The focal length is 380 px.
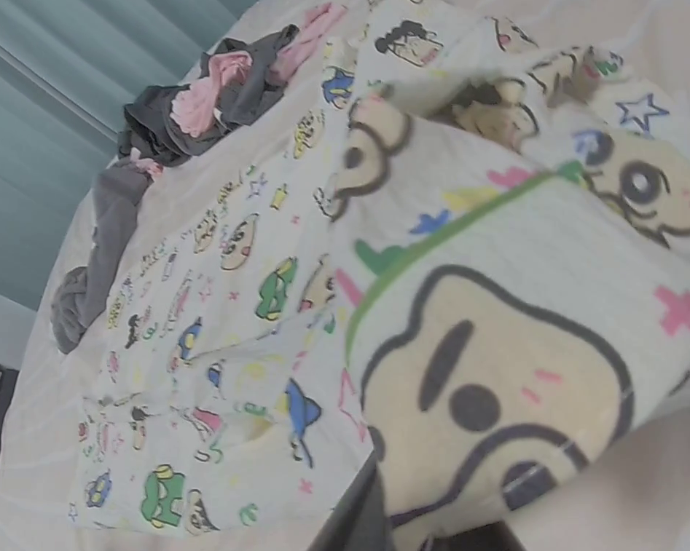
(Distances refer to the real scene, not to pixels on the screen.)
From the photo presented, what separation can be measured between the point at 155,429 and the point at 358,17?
0.47 m

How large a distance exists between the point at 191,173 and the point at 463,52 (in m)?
0.43

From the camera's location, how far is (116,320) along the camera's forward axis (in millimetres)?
459

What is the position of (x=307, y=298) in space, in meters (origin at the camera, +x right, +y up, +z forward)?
(-0.023, -0.014, 0.226)

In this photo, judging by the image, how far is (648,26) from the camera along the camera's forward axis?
142 mm

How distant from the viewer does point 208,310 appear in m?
0.32

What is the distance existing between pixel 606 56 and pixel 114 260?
2.154 ft

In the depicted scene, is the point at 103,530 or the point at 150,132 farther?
the point at 150,132

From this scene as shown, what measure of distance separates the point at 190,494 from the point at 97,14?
1.69m

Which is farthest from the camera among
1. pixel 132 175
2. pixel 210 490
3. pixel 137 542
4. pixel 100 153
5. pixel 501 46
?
pixel 100 153

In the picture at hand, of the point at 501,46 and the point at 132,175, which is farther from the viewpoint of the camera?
the point at 132,175

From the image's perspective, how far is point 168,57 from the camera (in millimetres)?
1341

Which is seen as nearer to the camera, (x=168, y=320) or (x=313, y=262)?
(x=313, y=262)

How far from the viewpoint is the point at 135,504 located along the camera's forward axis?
260 mm

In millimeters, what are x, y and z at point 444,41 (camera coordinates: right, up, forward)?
(69, 172, 240)

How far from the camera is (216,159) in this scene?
0.47m

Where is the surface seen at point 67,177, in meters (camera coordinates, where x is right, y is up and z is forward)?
(-1.398, 0.452, 1.648)

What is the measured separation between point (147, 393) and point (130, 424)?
1.35 inches

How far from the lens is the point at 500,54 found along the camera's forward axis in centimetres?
18.2

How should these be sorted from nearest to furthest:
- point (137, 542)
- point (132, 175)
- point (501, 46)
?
1. point (501, 46)
2. point (137, 542)
3. point (132, 175)

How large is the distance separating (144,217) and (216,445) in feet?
1.62

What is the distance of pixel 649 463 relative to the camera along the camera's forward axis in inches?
3.60

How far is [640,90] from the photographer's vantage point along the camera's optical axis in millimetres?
132
